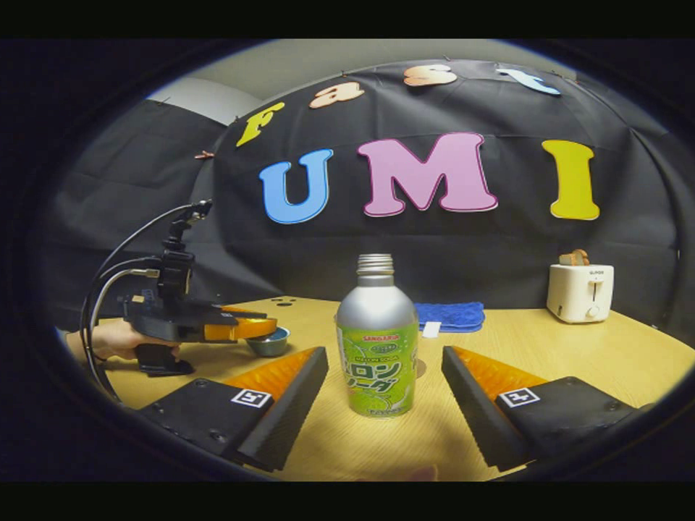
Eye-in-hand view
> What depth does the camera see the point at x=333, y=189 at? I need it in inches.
That's 26.7 inches.
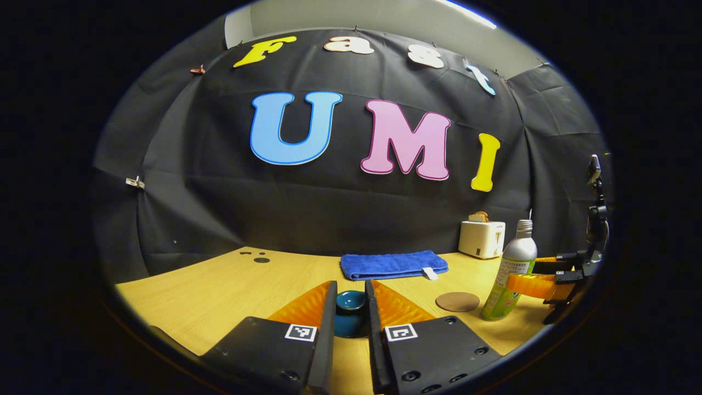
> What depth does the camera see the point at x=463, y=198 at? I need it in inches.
That's 24.3 inches.
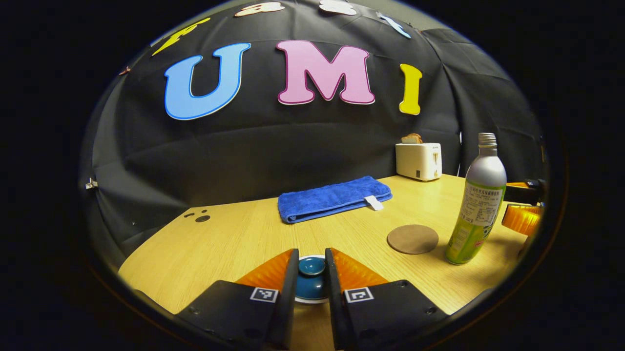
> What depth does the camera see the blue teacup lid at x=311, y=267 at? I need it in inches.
That's 4.5 inches.
